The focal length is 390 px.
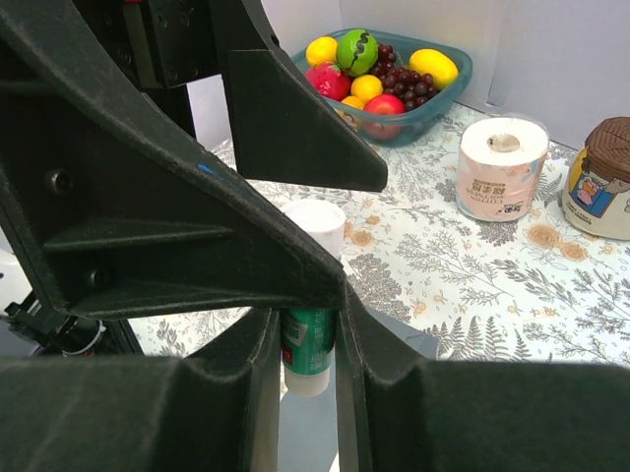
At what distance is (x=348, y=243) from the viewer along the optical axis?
58.9 cm

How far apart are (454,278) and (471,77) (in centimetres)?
38.3

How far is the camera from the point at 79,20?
8.6 centimetres

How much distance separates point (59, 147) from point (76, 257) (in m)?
0.03

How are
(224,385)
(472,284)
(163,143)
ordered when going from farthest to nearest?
(472,284) → (163,143) → (224,385)

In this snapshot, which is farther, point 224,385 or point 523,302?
point 523,302

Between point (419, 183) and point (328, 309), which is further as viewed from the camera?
point (419, 183)

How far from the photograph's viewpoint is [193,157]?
0.304 ft

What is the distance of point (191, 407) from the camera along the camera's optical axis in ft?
0.12

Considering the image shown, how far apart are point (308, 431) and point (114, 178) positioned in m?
0.41

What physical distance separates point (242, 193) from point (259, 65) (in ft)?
0.31

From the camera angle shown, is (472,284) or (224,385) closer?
(224,385)

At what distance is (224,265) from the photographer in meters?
0.11

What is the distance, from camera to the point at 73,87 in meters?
0.08

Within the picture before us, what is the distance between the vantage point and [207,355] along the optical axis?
0.08 meters

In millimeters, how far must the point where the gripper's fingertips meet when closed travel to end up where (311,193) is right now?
535

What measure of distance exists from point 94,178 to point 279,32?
842 millimetres

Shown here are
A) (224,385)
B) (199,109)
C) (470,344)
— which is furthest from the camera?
(199,109)

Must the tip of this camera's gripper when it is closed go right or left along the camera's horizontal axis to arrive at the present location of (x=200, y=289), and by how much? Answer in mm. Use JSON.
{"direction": "left", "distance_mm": 32}

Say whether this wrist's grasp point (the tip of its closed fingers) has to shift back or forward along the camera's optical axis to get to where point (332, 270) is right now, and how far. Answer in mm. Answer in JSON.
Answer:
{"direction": "back", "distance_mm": 46}

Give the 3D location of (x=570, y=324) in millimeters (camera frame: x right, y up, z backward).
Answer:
(298, -99, -448)

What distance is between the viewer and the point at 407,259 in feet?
1.81

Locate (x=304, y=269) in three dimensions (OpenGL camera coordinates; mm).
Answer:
(-3, -8, -102)

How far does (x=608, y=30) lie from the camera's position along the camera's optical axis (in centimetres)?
51.5

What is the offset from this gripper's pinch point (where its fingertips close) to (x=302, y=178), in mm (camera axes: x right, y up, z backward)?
(-5, 49, -38)

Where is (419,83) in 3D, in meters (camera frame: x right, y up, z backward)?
(0.184, 0.278, -0.678)
